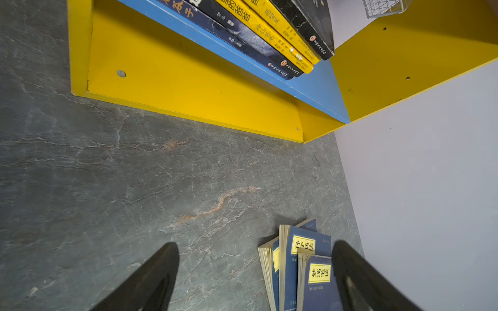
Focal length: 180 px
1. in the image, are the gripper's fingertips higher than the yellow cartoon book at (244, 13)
No.
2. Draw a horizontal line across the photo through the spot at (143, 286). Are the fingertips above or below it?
Above.
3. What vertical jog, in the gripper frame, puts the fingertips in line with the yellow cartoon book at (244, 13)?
Up 120mm.
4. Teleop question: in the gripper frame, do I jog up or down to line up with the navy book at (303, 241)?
Down.
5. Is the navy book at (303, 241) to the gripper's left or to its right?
Right.
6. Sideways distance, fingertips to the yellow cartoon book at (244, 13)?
Left 4mm.
